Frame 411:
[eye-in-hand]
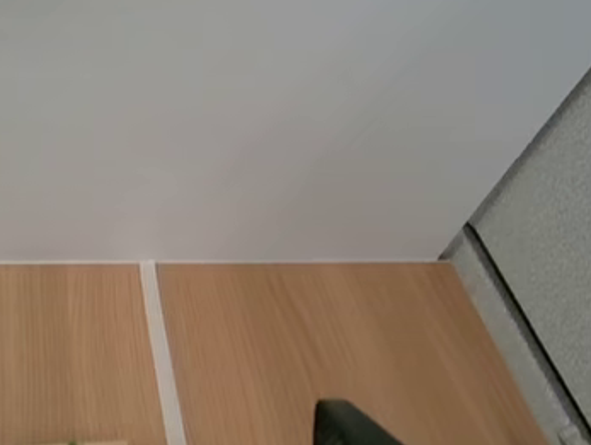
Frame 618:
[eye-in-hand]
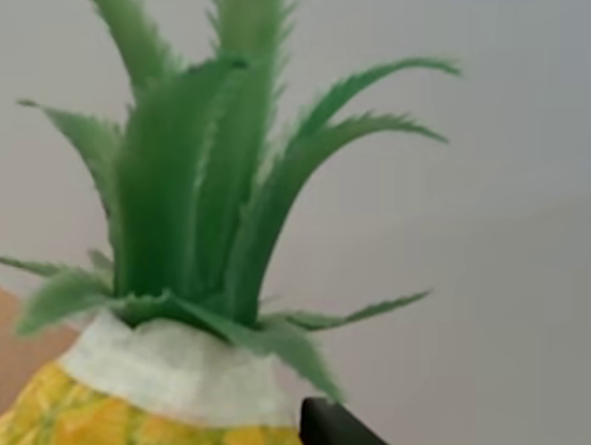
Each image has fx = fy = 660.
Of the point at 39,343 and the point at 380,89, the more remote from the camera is the point at 39,343.
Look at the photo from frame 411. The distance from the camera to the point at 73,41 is 329 millimetres.
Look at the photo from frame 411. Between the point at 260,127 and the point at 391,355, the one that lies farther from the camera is the point at 391,355.
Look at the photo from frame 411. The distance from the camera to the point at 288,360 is 471 millimetres.
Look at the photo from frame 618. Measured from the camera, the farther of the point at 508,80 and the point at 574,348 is the point at 574,348.
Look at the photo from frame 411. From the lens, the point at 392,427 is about 460 millimetres away.
